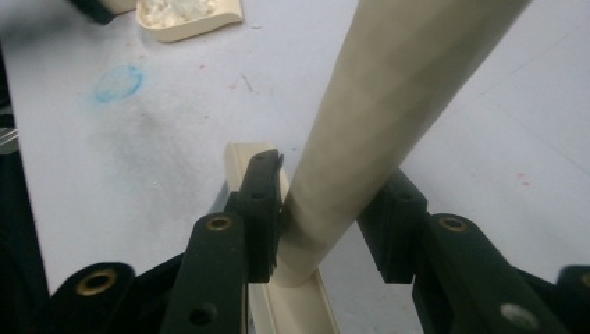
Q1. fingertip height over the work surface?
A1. 9.9 cm

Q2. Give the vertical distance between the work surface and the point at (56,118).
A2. 0.0 cm

